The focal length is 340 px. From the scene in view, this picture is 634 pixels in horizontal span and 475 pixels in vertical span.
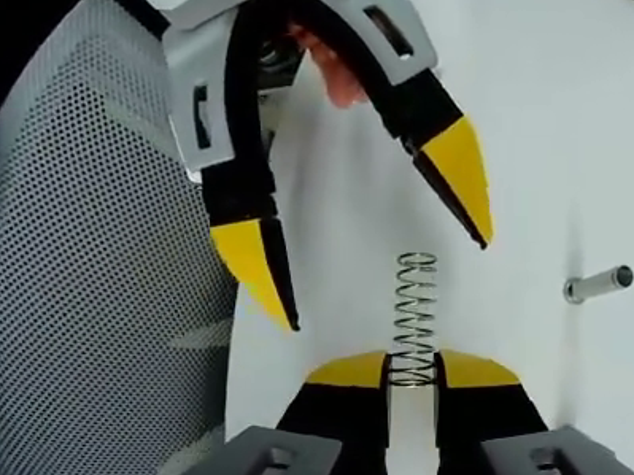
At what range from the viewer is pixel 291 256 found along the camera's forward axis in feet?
0.713

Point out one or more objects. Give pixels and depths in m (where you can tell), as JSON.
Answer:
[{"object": "spring", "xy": [415, 310]}, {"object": "bare pin", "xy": [598, 285], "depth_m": 0.122}]

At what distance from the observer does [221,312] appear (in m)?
0.242

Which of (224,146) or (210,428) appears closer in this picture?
(224,146)

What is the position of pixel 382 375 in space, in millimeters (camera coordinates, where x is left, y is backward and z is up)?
(-18, -94, -42)

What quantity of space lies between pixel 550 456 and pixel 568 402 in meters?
0.151

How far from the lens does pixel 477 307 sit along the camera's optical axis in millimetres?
175

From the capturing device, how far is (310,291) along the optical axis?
0.207 metres

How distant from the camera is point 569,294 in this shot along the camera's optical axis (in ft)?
0.515

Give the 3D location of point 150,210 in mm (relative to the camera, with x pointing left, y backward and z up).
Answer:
(106, -192, 14)

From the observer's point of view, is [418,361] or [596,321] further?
[596,321]

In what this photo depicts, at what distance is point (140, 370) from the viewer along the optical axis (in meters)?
0.187

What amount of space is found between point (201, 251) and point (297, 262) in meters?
0.071

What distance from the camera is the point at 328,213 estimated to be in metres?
0.218

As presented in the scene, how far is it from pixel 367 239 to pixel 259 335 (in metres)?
0.093

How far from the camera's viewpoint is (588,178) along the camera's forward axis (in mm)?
172

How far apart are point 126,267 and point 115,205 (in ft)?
0.121

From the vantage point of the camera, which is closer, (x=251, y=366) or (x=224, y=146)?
(x=224, y=146)
